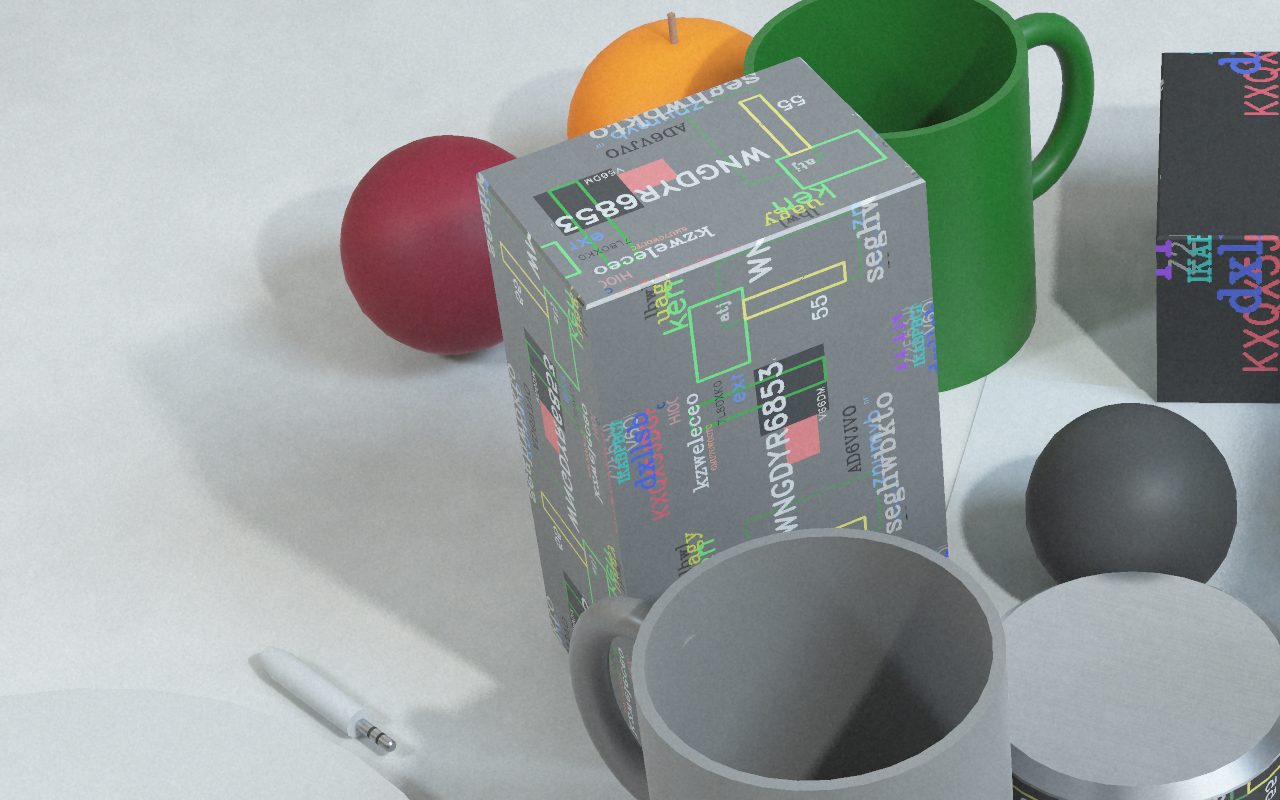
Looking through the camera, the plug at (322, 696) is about 89 centimetres away.
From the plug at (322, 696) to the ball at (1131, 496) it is 22 centimetres.
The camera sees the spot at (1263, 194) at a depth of 93 centimetres.
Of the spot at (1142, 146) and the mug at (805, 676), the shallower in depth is the mug at (805, 676).
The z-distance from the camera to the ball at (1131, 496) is 86 centimetres.
